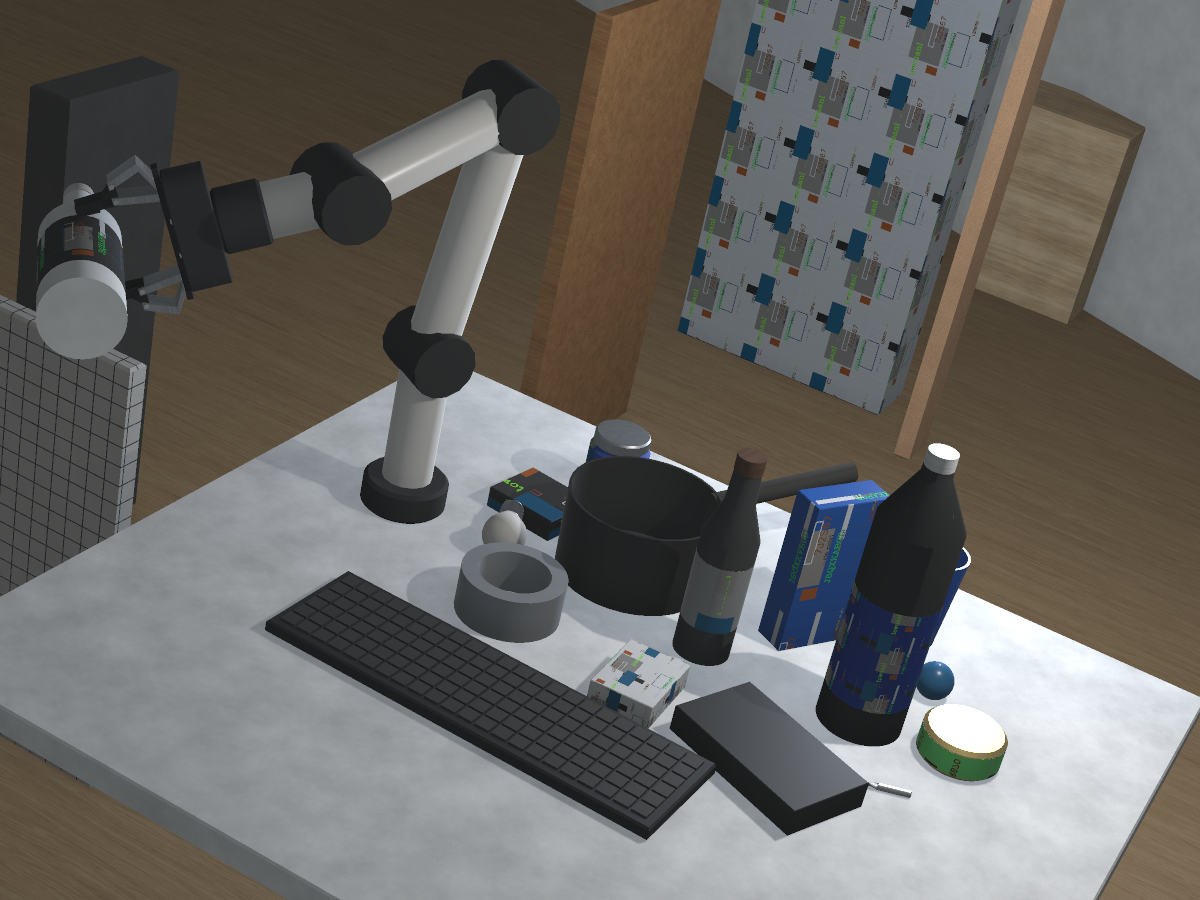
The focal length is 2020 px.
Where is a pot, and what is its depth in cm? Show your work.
Location: (652, 512)
Opposite edges: (564, 506), (693, 557)
Size in the image = √((693 - 564)² + (557 - 506)²) = 139 px
True size ≈ 14.5 cm
Distance = focal length × true size / size in the image = 2020 × 14.5 / 139 = 210.7 cm
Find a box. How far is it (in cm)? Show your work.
Location: (819, 563)
Opposite edges: (785, 649), (847, 483)
Size in the image = √((847 - 785)² + (649 - 483)²) = 177 px
True size ≈ 18.7 cm
Distance = focal length × true size / size in the image = 2020 × 18.7 / 177 = 213.4 cm
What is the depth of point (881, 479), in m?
4.249
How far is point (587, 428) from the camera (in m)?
2.443
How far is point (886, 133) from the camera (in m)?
4.272
